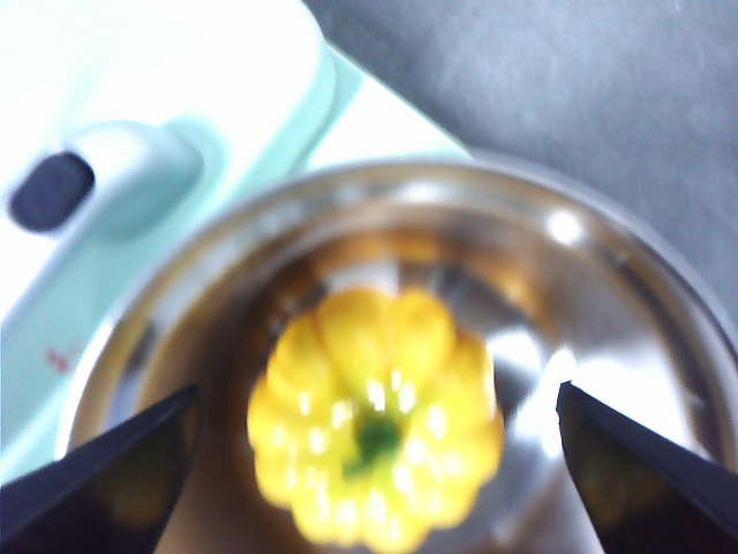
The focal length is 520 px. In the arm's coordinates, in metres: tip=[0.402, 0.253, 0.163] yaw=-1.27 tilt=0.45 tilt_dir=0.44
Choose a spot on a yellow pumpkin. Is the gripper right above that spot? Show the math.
Yellow pumpkin: at (376, 416)
Spot straight below the gripper: (385, 388)
Gap right in the image ≈ -0.002 m
Gap up in the image ≈ -0.008 m
Image right, in the arm's axes = (cos(yaw), sin(yaw)) = (cos(-1.27), sin(-1.27)) = (0.296, -0.955)
Image up, in the arm's axes = (-sin(yaw), cos(yaw)) = (0.955, 0.296)
Move = gap right · image right + gap up · image up = -0.002 · (0.296, -0.955) + (-0.008) · (0.955, 0.296) = (-0.008, 0.000) m
Target = tip + move = (0.402, 0.253) + (-0.008, 0.000) = (0.394, 0.253) m
Distance to move = √((-0.008)² + 0.000²) = 0.008 m
Lined up (within 0.02 m)? 0.008 < 0.02, so yes
